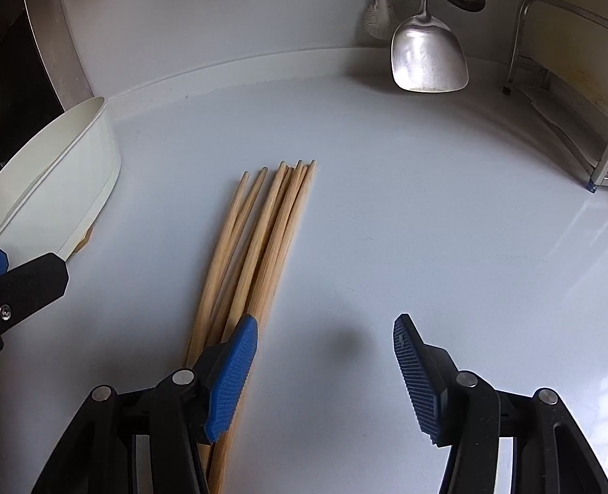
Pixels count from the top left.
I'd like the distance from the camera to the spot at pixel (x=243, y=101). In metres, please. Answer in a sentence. The depth of the spot at pixel (x=243, y=101) is 0.323 m.
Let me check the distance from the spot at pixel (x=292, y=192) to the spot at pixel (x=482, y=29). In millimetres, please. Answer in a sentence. The distance from the spot at pixel (x=292, y=192) to the spot at pixel (x=482, y=29) is 361 mm.
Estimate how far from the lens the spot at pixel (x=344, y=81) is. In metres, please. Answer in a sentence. The spot at pixel (x=344, y=81) is at a depth of 0.327 m.
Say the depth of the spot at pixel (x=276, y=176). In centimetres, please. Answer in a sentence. From where the picture was taken, the spot at pixel (x=276, y=176) is about 20.8 cm away.
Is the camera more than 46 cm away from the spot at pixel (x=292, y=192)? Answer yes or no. no
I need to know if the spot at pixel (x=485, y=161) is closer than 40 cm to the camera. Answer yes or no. yes
